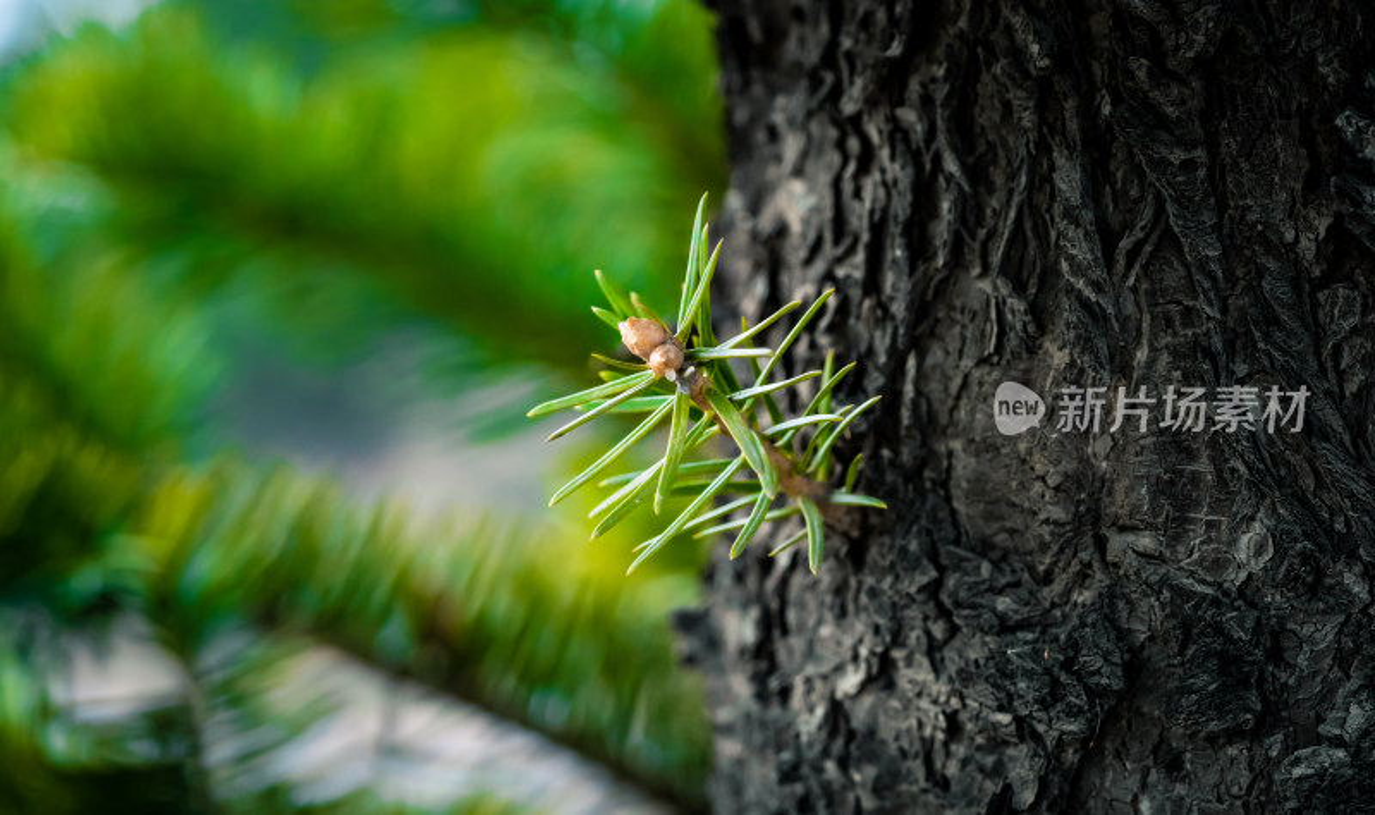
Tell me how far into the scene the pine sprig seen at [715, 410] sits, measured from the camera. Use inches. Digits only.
9.1
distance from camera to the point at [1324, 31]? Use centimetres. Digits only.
22.8
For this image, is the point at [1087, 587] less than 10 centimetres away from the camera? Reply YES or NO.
NO
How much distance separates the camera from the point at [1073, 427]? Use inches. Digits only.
9.5
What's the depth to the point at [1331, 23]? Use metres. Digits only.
0.228
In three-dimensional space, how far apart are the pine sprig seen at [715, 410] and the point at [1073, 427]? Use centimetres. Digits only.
6.3
